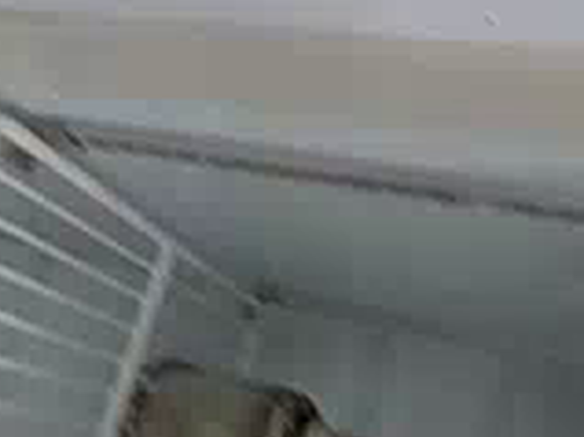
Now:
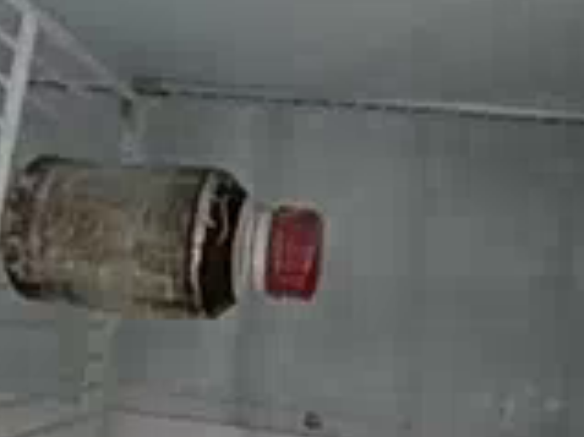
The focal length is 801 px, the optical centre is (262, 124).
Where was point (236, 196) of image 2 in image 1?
[303, 420]
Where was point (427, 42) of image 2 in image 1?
[489, 305]
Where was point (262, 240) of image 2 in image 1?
out of view
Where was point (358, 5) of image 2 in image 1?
[421, 274]
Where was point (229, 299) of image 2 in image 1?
out of view
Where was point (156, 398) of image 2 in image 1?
out of view
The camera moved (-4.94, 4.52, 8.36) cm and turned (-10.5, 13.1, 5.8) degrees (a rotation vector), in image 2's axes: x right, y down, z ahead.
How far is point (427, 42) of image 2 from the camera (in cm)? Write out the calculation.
In image 1: (489, 305)
Lens distortion: small
Without the rotation = (489, 305) rotated by (10.5, -13.1, -5.8) degrees = (306, 138)
Shift in x = 306 - 427 = -121 px
Pixels from centre = 306 - 262 = 44 px
Depth = (focal length × move right - pixels from centre × move ahead) / shift = (801 × (-4.94) - 44 × 8.36) / (-121) = (-3956.94 - 367.84) / (-121) = -4324.78 / (-121) = 35.7 cm
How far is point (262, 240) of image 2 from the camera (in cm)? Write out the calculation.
In image 1: out of view, so can't triangulate
Depth ≈ 32.0 cm
